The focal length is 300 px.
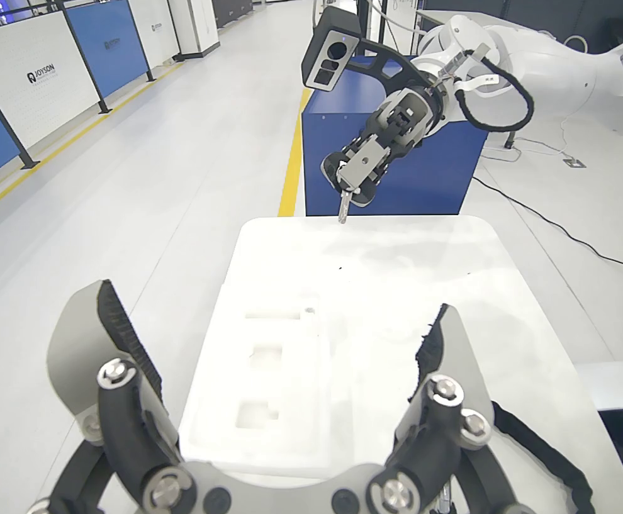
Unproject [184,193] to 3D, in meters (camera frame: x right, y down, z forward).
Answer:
(-0.891, -0.447, 2.089)

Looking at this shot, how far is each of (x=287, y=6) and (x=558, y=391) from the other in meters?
8.743

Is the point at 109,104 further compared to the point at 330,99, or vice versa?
the point at 109,104

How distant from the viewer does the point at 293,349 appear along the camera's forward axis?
465mm

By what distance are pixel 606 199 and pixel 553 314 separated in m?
1.188

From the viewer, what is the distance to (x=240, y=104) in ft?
11.184

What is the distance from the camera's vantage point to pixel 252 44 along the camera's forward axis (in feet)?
18.982

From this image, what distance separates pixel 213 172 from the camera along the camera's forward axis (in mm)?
2291

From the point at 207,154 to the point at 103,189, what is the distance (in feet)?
2.790

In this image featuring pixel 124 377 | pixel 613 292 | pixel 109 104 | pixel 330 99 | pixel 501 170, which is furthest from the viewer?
pixel 109 104

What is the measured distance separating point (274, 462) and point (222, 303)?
0.286 meters

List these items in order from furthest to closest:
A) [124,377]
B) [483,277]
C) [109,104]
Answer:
1. [109,104]
2. [483,277]
3. [124,377]

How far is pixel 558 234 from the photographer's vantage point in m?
1.685

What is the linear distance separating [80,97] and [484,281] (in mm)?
4324

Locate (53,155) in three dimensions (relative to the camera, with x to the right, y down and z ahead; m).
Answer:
(-2.508, -1.009, 2.739)

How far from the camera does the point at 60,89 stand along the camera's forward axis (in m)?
2.954

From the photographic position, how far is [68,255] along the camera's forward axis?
162.6 cm

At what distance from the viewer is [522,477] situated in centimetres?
35.0

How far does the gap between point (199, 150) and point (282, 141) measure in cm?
72.1

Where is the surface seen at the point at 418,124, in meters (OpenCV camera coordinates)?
(0.100, -0.123, 0.302)

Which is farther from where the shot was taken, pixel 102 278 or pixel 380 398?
pixel 102 278

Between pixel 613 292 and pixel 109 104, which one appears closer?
pixel 613 292

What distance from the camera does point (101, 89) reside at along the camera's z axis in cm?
357.6
